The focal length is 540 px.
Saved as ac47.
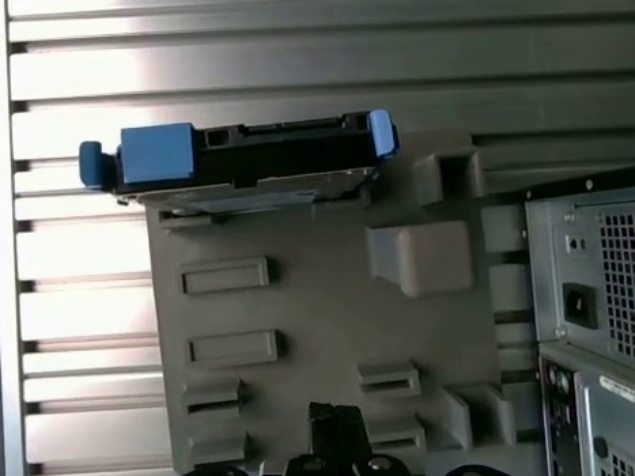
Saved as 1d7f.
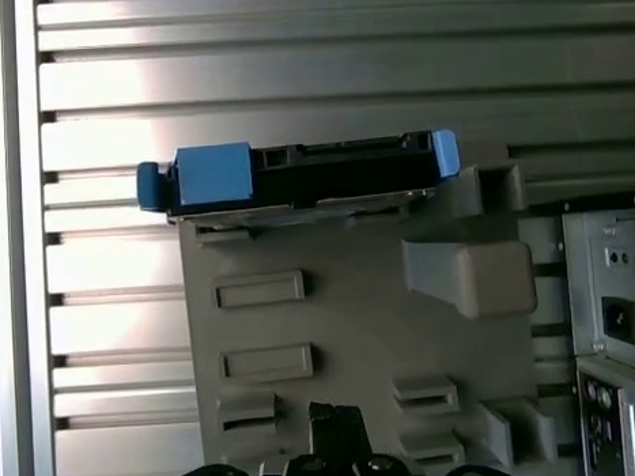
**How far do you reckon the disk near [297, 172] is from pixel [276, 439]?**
~21.2 cm.

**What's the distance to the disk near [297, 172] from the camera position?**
~19.6 cm.

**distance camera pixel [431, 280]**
~28.8 cm.

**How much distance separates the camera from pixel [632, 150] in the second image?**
~36.1 cm.

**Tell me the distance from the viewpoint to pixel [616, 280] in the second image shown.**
~32.2 cm.

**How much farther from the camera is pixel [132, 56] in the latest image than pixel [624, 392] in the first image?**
8.2 cm.

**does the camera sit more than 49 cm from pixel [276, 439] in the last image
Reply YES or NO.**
NO.

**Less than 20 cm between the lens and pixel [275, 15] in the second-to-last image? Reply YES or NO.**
NO.

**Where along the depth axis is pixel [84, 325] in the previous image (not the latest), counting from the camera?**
~34.9 cm.

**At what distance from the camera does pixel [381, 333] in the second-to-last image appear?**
~35.2 cm.

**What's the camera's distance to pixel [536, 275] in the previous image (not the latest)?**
~35.2 cm.

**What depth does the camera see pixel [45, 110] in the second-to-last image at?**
~34.8 cm.

